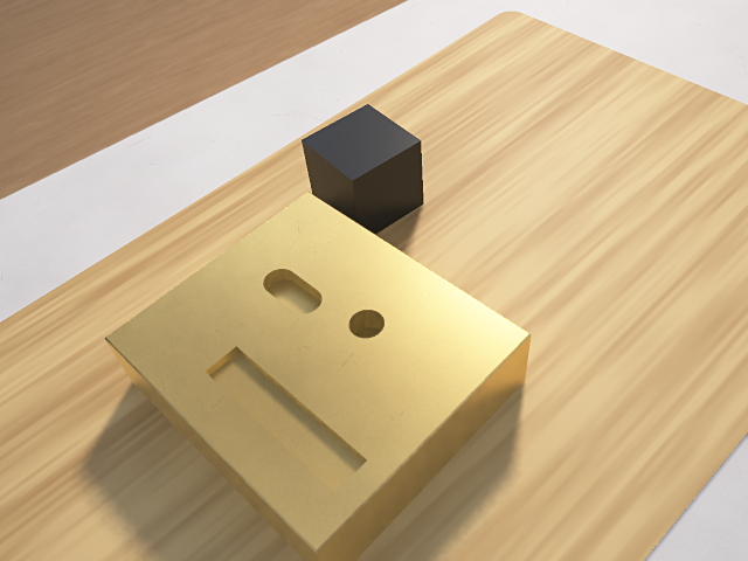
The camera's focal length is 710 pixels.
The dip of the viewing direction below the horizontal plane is 49 degrees.
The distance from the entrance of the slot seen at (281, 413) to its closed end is 0.3 centimetres.
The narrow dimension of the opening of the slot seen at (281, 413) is 1.2 centimetres.
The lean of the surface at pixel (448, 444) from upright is 0 degrees.
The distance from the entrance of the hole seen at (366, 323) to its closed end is 0.9 centimetres.
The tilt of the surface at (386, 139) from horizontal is 0 degrees.
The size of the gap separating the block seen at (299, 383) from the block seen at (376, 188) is 1.0 centimetres.
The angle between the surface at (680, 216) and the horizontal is 0 degrees.
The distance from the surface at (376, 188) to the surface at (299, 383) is 8.9 centimetres.
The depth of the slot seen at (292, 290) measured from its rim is 0.6 centimetres.
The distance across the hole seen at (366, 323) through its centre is 1.1 centimetres.
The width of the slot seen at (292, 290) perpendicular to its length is 1.1 centimetres.
